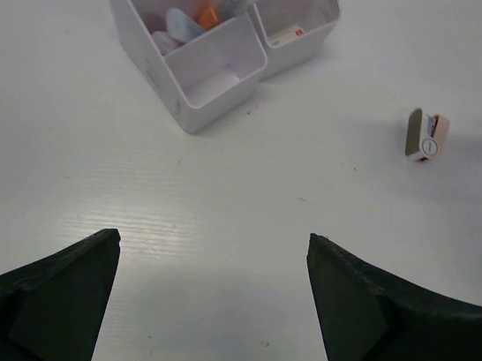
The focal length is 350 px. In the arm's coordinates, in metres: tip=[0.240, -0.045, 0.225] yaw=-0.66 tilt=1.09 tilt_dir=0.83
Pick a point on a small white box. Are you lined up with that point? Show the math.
Small white box: at (294, 17)
Spot straight below the gripper: (184, 258)
Offset right in the picture ≈ 0.113 m
Offset up in the picture ≈ 0.272 m
Picture right, in the arm's axes = (cos(yaw), sin(yaw)) = (cos(-0.66), sin(-0.66)) = (0.790, -0.613)
Picture up, in the arm's axes = (-sin(yaw), cos(yaw)) = (0.613, 0.790)
Move = offset right * picture right + offset up * picture up = 0.113 * (0.790, -0.613) + 0.272 * (0.613, 0.790) = (0.256, 0.146) m
Goal = tip + move = (0.240, -0.045) + (0.256, 0.146) = (0.496, 0.101) m
Length of the move = sqrt(0.256^2 + 0.146^2) = 0.295 m
Lined up (within 0.02 m)? 0.295 >= 0.02, so no
